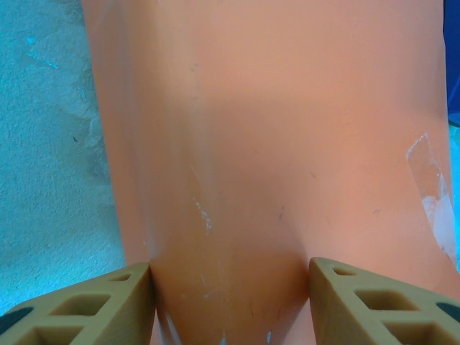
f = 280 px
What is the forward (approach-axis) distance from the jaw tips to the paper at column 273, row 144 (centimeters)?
Roughly 1.5 cm ahead of the tips.
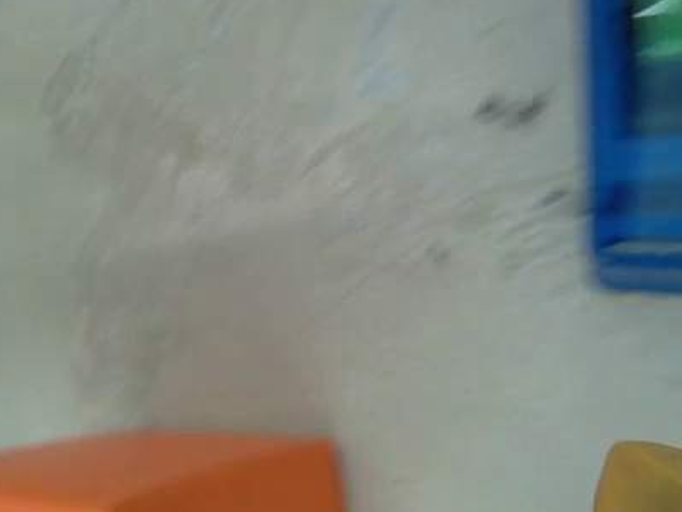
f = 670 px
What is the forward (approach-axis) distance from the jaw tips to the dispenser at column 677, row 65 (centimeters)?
Roughly 15.0 cm ahead of the tips.
